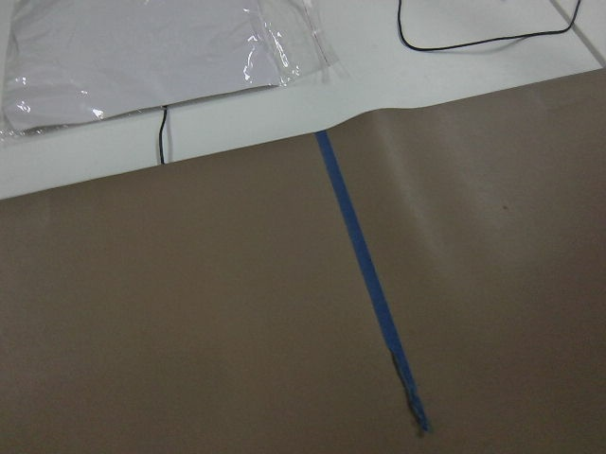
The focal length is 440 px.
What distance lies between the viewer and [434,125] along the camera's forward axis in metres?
0.387

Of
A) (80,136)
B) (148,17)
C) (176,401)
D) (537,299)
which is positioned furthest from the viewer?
(148,17)

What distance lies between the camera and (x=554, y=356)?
0.294m

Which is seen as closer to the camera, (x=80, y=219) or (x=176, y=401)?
(x=176, y=401)

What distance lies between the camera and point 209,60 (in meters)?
0.573

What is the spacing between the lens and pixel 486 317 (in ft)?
1.008

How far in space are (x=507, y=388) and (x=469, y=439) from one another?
0.042m

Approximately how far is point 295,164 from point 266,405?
0.191 meters

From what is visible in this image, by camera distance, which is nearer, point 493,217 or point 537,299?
point 537,299

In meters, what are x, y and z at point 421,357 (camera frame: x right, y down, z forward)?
(0.079, 0.086, 0.296)

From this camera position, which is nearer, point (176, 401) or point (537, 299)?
point (176, 401)

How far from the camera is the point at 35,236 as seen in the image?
0.346 metres

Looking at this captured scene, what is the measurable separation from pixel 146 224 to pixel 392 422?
9.10 inches

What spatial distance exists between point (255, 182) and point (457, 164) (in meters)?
0.170

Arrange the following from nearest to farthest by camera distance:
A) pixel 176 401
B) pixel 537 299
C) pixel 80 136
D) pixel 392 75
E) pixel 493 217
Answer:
pixel 176 401 → pixel 537 299 → pixel 493 217 → pixel 80 136 → pixel 392 75

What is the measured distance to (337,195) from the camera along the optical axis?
35.6 cm

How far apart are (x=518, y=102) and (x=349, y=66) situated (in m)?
0.238

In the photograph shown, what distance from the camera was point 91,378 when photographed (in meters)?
0.295

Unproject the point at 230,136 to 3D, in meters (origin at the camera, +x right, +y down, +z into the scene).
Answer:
(-0.086, -0.109, 0.517)

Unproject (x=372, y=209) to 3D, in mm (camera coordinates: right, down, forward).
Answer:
(55, -16, 349)

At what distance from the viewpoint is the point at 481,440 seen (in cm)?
27.2

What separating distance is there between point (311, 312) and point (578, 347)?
0.182 metres

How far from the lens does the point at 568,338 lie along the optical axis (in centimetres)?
29.9
